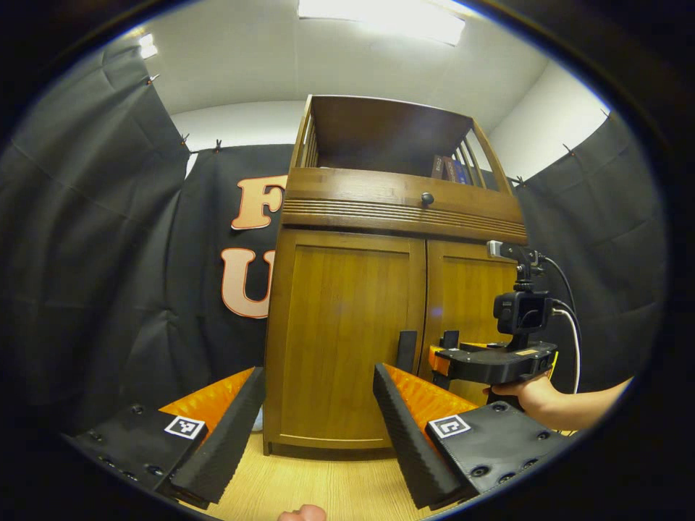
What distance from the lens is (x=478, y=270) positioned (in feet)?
1.389

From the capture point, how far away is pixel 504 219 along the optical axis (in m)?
0.442

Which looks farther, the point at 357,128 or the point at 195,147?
the point at 195,147

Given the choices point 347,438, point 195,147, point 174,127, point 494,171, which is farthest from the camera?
point 195,147

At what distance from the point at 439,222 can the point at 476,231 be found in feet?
0.294

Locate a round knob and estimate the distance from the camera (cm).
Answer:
(428, 197), 42.1 cm

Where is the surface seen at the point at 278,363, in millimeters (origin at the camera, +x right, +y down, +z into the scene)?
(-117, 209, 360)

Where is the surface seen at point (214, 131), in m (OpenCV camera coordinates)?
(-0.976, -1.158, 1.306)

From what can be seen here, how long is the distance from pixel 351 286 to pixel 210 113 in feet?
7.335

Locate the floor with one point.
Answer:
(316,485)

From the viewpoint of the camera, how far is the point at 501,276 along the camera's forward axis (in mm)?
419

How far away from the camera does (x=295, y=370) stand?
36.2 centimetres

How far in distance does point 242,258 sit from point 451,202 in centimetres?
80.6

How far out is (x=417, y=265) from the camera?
41.8cm

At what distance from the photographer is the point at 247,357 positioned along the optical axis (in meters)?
0.856

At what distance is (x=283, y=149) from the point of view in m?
1.051

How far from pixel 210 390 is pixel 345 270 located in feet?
1.085

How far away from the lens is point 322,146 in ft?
2.792

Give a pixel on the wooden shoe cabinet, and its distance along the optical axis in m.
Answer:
(359, 217), 0.426 m

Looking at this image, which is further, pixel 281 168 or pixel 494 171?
pixel 281 168
